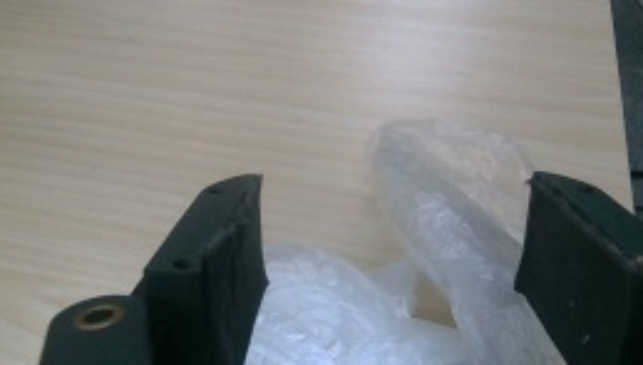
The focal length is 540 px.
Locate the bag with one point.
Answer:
[403,348]

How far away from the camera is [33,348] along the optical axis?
0.208m

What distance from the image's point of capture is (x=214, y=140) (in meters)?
0.270

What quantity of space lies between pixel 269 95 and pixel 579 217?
0.223m

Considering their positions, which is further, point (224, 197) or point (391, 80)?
point (391, 80)

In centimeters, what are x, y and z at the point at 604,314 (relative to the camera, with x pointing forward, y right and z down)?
(7.3, 3.9, 1.8)

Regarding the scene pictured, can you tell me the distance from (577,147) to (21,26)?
33.9 cm

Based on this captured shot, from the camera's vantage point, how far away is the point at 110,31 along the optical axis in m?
0.339

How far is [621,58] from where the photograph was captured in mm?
1276

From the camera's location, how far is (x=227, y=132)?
272 mm

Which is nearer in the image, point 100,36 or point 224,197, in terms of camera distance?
point 224,197

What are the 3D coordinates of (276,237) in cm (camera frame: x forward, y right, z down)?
(23.0, -1.9, 2.3)

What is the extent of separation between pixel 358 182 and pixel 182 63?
13.5 centimetres

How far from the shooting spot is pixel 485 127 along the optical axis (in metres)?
0.261

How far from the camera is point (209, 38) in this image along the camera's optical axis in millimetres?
325

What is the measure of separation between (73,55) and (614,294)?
32.7cm

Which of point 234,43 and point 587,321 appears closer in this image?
point 587,321

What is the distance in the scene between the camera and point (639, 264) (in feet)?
0.221
